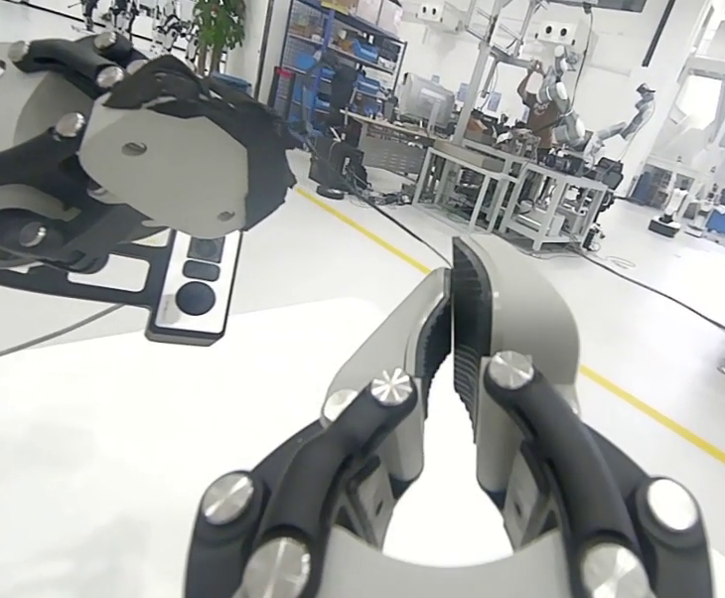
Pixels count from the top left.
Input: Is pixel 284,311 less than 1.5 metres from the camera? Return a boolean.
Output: true
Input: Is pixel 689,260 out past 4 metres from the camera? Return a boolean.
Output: true
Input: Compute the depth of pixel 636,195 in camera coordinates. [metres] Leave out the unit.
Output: 5.94
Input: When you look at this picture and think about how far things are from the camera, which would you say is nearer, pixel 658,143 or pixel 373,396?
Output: pixel 373,396
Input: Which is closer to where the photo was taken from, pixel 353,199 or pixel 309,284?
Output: pixel 309,284
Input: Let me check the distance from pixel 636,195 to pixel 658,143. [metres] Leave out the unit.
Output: 0.81
